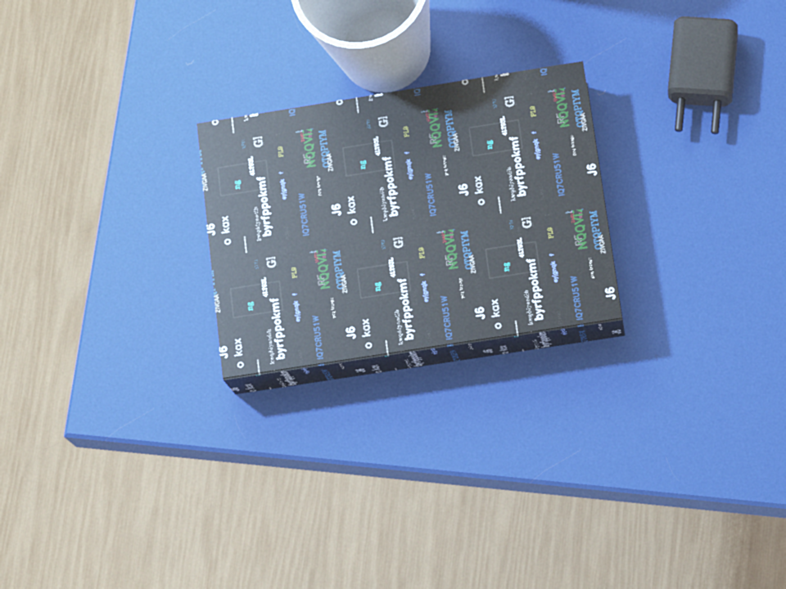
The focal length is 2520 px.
what's the real distance the book at (408,229) to the plug at (702,65)
a) 90 cm
b) 52 cm
c) 18 cm
d) 31 cm
c) 18 cm
The spot at pixel (277,160) — depth?
a) 620 cm
b) 133 cm
c) 62 cm
d) 287 cm
b) 133 cm
Find the distance between the book at (408,229) and the camera.
a) 131 cm
b) 266 cm
a) 131 cm
How far back from the lens is the plug at (702,65)?
a) 1249 cm
b) 132 cm
c) 280 cm
d) 591 cm
b) 132 cm
Can you estimate how far the spot at pixel (713,65) is from the spot at pixel (532,110)?
a) 1 cm
b) 10 cm
c) 4 cm
d) 2 cm
b) 10 cm
Tell me if the spot at pixel (713,65) is farther away than the spot at pixel (291,574).
a) No
b) Yes
a) No
